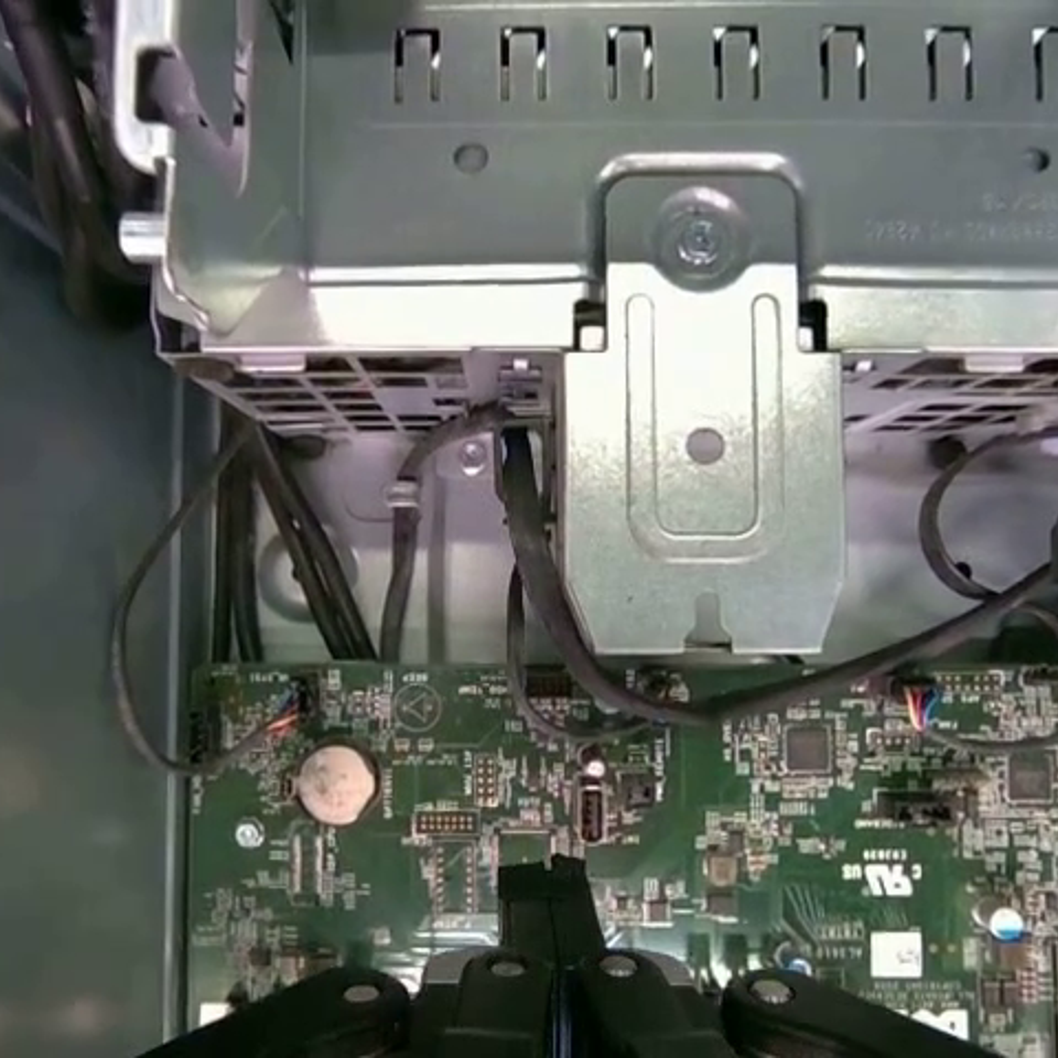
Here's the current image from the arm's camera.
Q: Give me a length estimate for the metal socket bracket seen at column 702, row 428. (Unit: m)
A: close to 0.08 m
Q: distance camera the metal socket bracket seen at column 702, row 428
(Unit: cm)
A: About 15 cm.
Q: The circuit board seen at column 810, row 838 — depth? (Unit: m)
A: About 0.23 m from the camera.
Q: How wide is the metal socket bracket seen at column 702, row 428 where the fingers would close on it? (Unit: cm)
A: About 5 cm.
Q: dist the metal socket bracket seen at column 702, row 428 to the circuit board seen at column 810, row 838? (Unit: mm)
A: 132 mm
